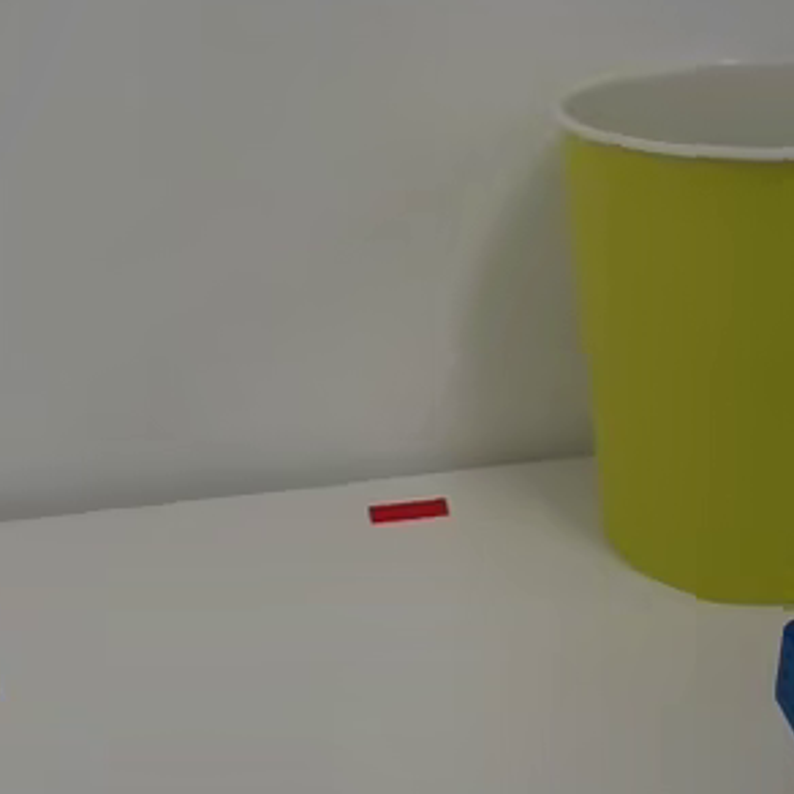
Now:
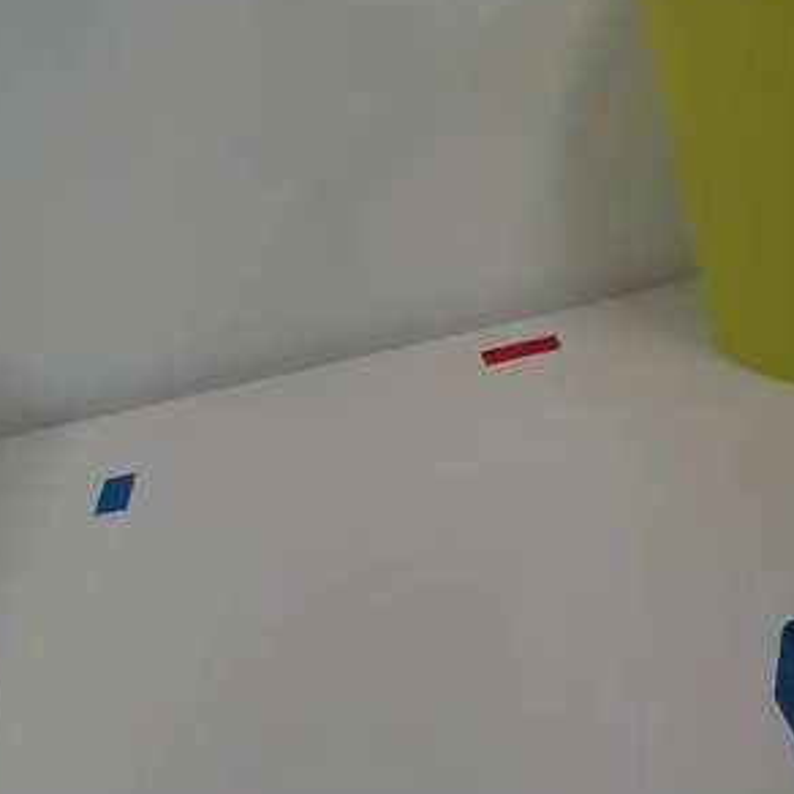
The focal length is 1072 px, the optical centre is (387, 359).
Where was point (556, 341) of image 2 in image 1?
[445, 506]
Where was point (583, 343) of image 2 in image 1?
[472, 511]
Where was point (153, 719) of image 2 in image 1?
out of view
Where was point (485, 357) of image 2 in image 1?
[371, 513]
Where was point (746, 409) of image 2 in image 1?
[627, 614]
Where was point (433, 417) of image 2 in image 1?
[309, 577]
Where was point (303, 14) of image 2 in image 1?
[228, 147]
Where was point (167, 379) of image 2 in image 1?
[32, 492]
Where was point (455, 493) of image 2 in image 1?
[322, 674]
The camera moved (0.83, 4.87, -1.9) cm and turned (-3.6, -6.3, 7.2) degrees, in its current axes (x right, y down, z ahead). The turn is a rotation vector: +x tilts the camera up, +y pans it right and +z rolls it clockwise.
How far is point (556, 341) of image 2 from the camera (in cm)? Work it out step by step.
Same point in image 1: (445, 506)
Lens distortion: small
Corrected for the turn = (445, 506) rotated by (3.6, 6.3, -7.2) degrees = (577, 424)
Parallax in y = 424 - 341 = 83 px
Pixels from centre = 424 - 359 = 65 px
Depth = (focal length * move down - pixels from centre * move ahead) / parallax = (1072 * 4.87 - 65 * (-1.9)) / 83 = (5220.64 - (-123.5)) / 83 = 5344.14 / 83 = 64.4 cm
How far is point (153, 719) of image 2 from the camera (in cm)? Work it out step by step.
Same point in image 1: out of view, so can't triangulate
Depth ≈ 42.7 cm
